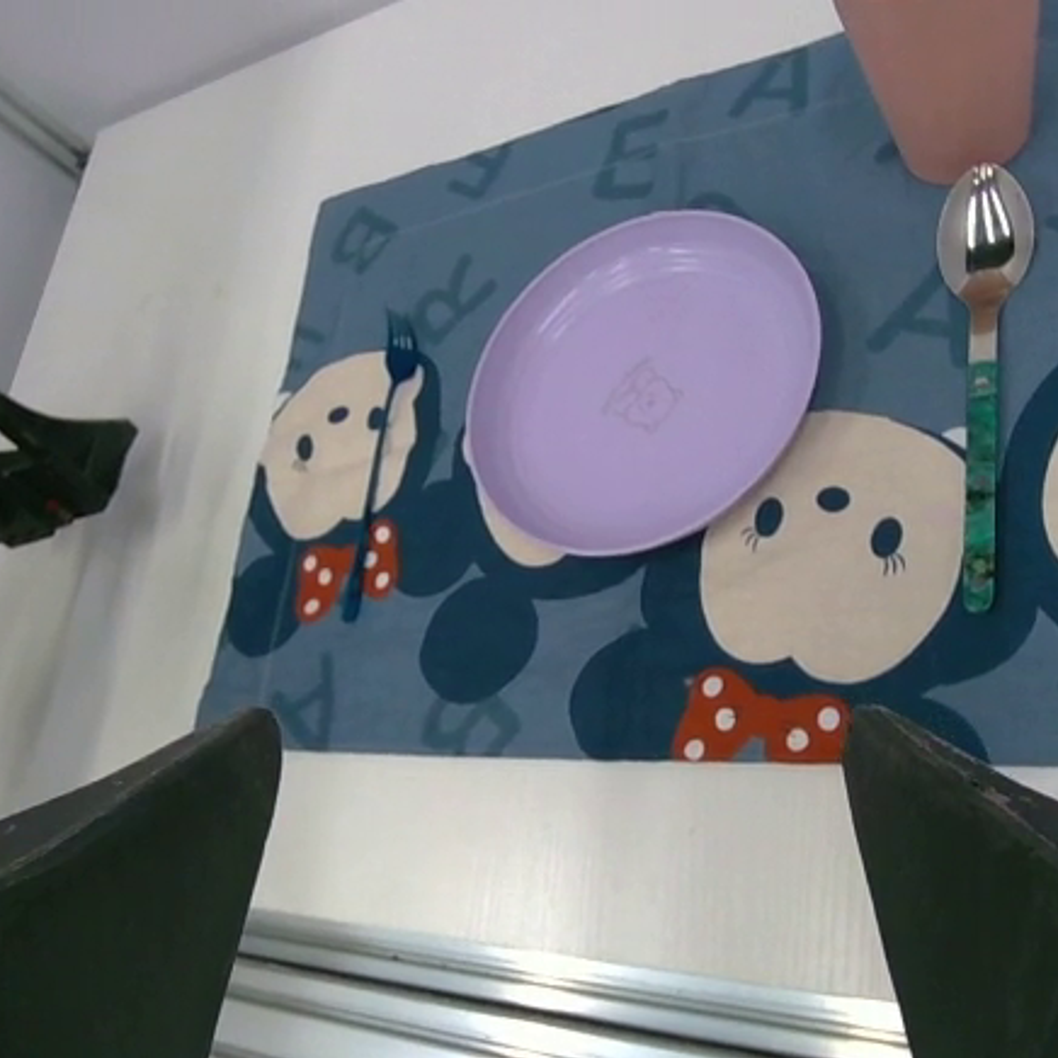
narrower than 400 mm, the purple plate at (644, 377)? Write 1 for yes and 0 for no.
1
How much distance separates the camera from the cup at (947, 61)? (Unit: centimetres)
40.0 cm
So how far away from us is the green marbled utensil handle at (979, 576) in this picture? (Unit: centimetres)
39.4 cm
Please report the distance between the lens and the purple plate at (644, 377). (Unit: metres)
0.511 m
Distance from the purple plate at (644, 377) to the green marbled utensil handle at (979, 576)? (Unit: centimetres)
20.7 cm
